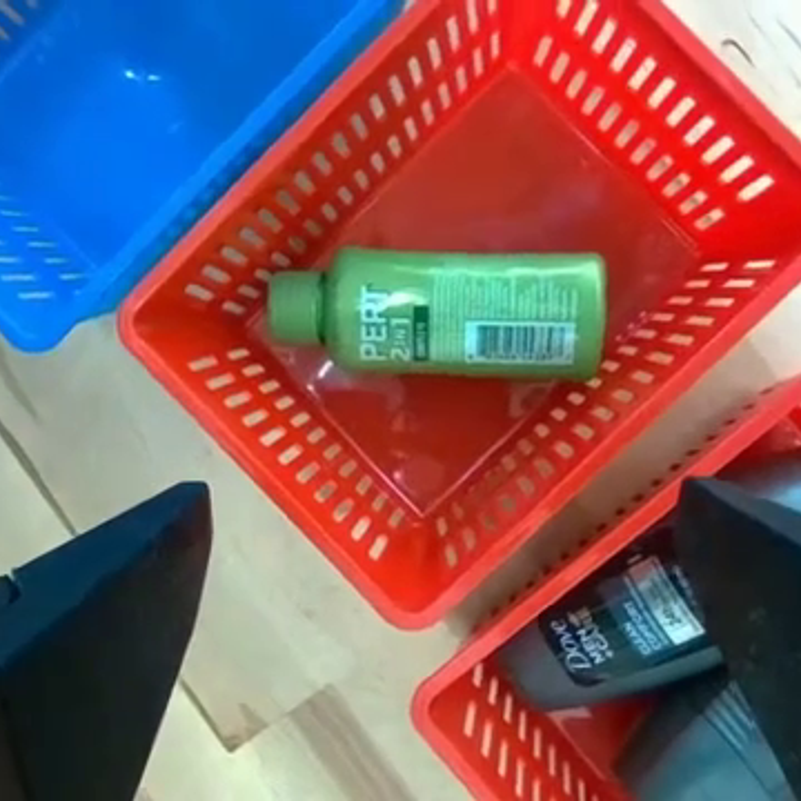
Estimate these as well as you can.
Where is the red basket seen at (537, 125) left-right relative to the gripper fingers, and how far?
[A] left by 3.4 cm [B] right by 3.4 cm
B
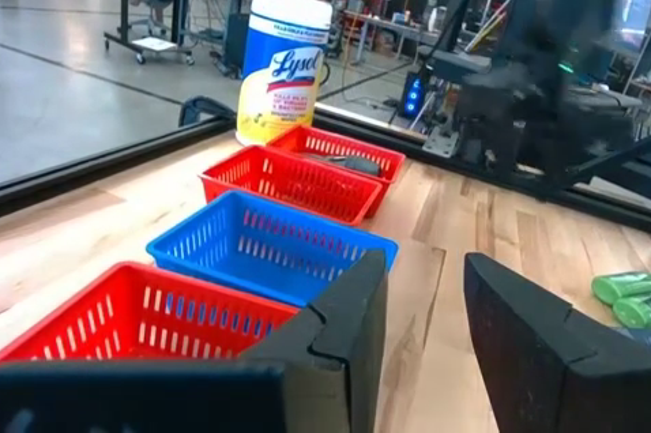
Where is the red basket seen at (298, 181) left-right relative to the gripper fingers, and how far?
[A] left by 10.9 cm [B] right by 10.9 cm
A
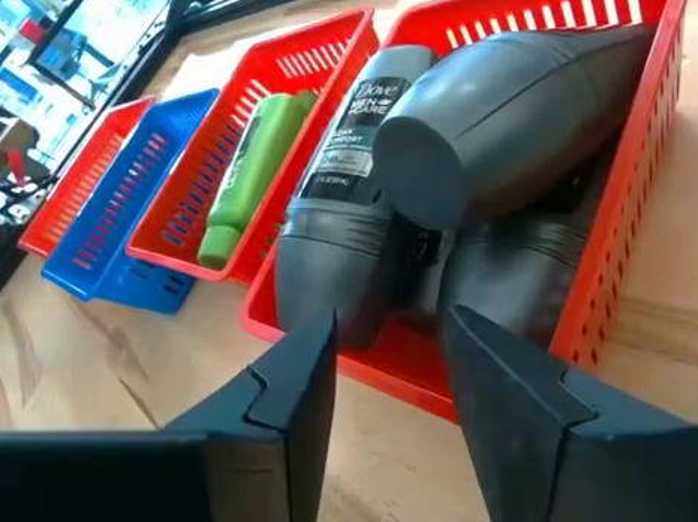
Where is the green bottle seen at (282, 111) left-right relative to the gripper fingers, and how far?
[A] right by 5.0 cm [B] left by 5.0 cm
B
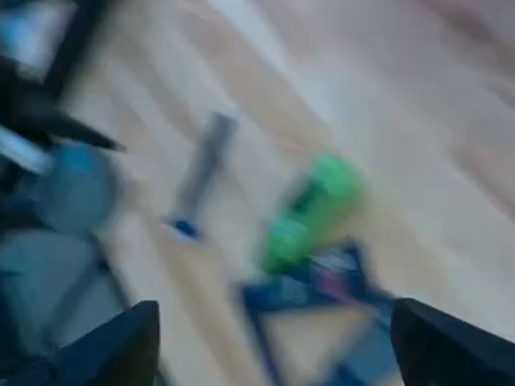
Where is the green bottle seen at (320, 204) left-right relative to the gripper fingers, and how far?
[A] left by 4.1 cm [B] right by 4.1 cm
B
